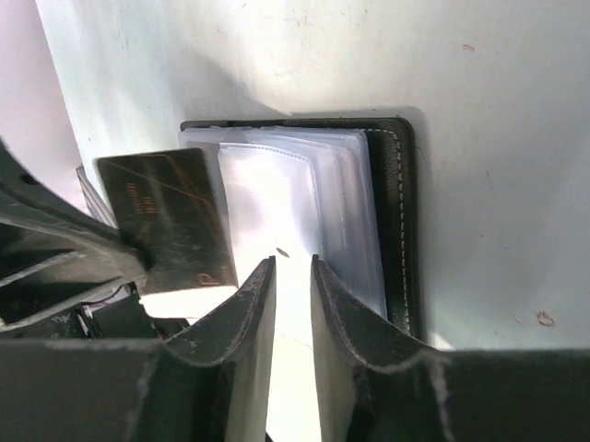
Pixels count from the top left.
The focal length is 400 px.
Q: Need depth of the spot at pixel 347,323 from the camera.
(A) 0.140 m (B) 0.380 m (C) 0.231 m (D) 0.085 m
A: (D) 0.085 m
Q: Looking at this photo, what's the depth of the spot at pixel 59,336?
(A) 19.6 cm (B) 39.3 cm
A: (B) 39.3 cm
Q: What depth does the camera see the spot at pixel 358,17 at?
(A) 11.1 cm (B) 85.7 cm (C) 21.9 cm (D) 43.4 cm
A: (A) 11.1 cm
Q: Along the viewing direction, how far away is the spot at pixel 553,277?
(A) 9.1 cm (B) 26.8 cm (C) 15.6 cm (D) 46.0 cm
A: (A) 9.1 cm
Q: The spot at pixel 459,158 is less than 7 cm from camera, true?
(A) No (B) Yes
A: (A) No
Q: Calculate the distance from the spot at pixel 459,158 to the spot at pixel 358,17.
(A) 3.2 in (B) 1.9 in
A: (B) 1.9 in
